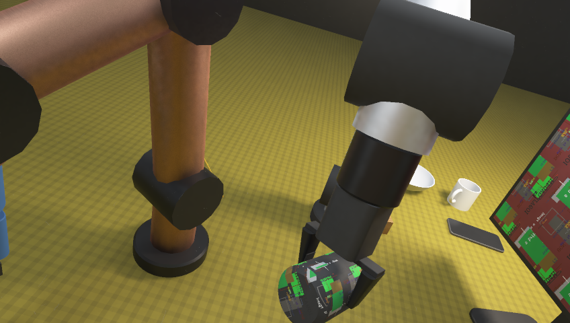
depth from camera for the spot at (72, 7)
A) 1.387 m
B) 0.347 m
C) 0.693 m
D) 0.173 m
B) 0.347 m
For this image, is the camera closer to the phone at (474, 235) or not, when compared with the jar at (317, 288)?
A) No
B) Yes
A) No
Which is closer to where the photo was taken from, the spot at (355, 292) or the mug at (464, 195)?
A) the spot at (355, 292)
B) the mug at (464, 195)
A) the spot at (355, 292)
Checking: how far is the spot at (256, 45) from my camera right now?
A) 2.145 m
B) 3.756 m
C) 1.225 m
A) 2.145 m
